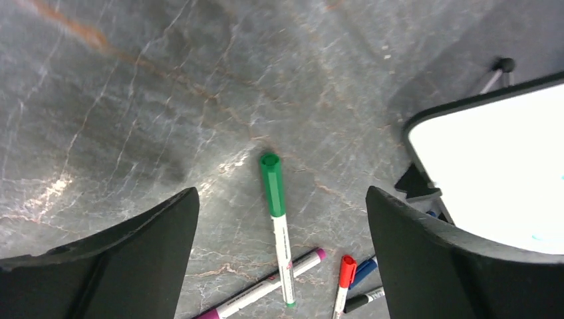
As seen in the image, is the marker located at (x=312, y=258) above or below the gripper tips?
The marker located at (x=312, y=258) appears below the gripper tips in the image.
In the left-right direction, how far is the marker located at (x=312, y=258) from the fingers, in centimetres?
Around 2.4 centimetres right.
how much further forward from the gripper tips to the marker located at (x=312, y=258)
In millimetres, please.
Around 11 millimetres forward.
